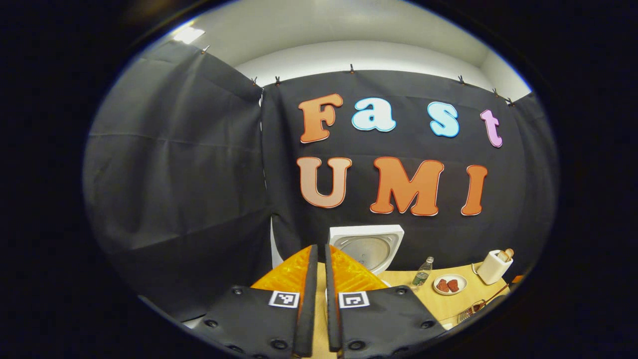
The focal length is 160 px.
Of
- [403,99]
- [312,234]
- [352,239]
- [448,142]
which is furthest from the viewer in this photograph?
[312,234]

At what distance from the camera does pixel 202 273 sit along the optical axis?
1.485ft

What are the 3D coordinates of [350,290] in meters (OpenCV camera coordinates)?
(0.018, 0.074, 0.072)

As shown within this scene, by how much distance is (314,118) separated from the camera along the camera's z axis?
34.35 inches

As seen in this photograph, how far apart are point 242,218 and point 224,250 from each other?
235 millimetres

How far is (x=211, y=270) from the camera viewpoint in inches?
19.88

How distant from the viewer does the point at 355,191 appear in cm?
80.0

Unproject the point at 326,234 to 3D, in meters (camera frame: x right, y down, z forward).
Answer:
(0.045, 0.363, 0.900)

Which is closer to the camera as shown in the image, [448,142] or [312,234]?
[448,142]

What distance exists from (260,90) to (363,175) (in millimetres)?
1020

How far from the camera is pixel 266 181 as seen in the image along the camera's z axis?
3.365ft

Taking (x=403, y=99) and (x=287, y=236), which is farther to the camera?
(x=287, y=236)

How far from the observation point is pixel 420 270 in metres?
0.451

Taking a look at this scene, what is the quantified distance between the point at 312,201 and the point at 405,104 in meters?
0.820

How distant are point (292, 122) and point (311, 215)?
667mm

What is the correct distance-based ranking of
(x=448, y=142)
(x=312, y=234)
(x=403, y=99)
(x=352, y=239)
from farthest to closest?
1. (x=312, y=234)
2. (x=403, y=99)
3. (x=448, y=142)
4. (x=352, y=239)

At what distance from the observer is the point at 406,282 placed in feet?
1.803

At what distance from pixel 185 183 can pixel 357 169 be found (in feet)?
2.635

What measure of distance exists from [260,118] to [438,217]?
131.6cm

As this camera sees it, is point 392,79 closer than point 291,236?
Yes

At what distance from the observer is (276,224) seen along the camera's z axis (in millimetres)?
1025

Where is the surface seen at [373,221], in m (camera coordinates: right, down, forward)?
(0.281, 0.240, 0.770)

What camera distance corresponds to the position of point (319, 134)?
865 millimetres
